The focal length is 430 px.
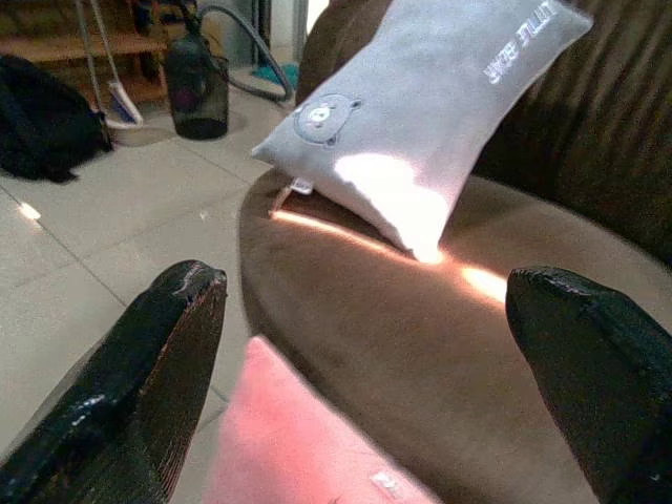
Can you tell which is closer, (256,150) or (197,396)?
(197,396)

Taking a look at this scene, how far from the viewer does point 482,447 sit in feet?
1.162

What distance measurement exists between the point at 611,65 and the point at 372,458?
634mm

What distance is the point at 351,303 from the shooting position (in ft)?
1.456

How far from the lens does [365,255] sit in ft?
1.584

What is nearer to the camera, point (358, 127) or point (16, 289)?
point (358, 127)

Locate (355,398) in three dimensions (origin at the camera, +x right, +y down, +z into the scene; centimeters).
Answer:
(1.9, 14.2, 40.1)

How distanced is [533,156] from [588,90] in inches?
4.67

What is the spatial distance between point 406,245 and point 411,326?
96 mm

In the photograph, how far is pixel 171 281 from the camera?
81mm

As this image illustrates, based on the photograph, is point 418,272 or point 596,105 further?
point 596,105

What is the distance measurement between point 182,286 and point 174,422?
0.024 meters

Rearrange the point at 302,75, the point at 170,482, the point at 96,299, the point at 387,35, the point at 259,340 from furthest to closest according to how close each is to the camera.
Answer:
the point at 96,299, the point at 302,75, the point at 387,35, the point at 259,340, the point at 170,482

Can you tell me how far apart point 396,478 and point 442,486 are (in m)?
0.043

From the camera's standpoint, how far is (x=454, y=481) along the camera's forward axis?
361 mm

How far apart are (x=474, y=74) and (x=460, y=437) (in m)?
0.393

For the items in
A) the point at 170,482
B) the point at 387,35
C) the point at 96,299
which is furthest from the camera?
the point at 96,299

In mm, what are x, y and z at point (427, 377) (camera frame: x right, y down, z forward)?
(84, 119, 390)

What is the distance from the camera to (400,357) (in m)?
0.403

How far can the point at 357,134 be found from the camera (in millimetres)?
481

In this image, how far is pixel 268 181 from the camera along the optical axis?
64.9cm

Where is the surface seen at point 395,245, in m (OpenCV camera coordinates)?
(0.069, -0.003, 0.491)

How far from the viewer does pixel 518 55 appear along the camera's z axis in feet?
1.709
